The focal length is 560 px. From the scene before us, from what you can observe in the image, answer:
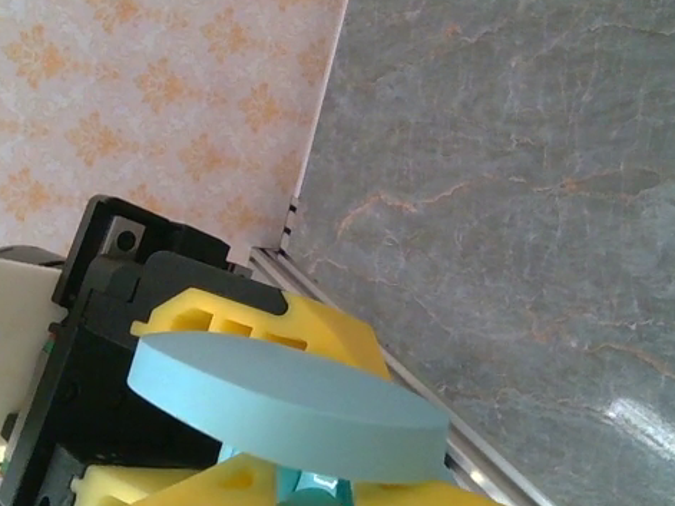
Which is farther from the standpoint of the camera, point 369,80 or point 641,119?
point 369,80

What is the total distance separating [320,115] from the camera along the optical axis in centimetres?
63.5

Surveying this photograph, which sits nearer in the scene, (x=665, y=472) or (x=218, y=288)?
(x=218, y=288)

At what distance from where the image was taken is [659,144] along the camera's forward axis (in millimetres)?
324

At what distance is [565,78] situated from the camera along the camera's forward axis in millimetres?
378

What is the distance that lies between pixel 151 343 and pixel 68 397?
7.0cm

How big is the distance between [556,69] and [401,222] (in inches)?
7.09

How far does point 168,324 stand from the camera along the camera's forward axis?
13.1 cm

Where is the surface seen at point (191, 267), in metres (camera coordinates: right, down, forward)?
(-0.035, 0.003, 0.133)

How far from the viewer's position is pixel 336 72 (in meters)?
0.614

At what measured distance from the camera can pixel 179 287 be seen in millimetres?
133

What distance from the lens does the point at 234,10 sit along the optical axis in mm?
630

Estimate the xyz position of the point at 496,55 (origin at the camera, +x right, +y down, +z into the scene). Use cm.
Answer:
(11.9, -14.9, 42.8)

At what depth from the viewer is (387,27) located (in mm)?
542

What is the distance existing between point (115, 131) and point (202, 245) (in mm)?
506

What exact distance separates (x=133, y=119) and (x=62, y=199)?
120 mm

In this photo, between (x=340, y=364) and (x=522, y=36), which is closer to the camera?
(x=340, y=364)

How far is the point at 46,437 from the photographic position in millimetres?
140

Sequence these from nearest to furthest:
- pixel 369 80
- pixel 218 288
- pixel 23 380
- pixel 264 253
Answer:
pixel 218 288
pixel 23 380
pixel 369 80
pixel 264 253

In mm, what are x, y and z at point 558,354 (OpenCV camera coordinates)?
(144, 67, 368)

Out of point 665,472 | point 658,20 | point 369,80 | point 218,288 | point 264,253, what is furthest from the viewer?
point 264,253

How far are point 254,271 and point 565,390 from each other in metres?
0.470

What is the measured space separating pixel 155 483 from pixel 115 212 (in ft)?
0.248
